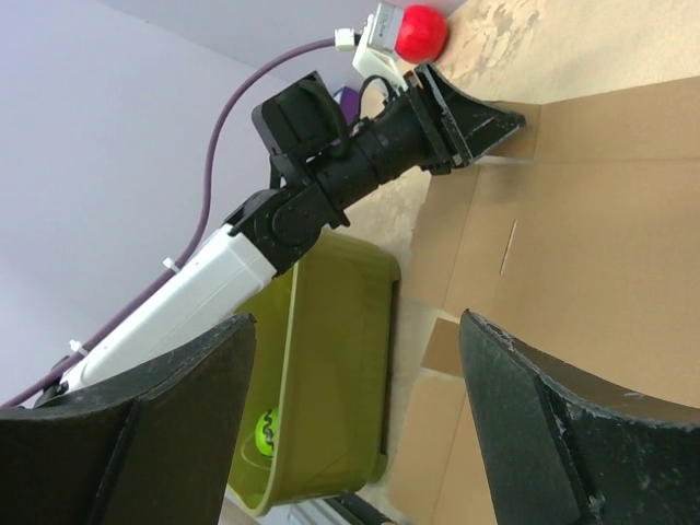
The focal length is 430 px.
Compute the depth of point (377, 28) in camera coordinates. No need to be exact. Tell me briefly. Along the camera's viewing axis, point (377, 28) is 37 cm out.
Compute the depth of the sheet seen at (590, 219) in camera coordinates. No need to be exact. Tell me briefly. Along the camera's viewing axis, the sheet seen at (590, 219) is 38 cm out.
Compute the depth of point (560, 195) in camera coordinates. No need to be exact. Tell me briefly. Along the camera's viewing axis, point (560, 195) is 41 cm out.
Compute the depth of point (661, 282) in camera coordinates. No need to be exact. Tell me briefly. Along the camera's viewing axis, point (661, 282) is 32 cm out.
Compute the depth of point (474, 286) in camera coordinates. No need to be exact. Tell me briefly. Along the camera's viewing axis, point (474, 286) is 49 cm out.
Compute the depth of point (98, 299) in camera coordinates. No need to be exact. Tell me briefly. Along the camera's viewing axis, point (98, 299) is 67 cm out.
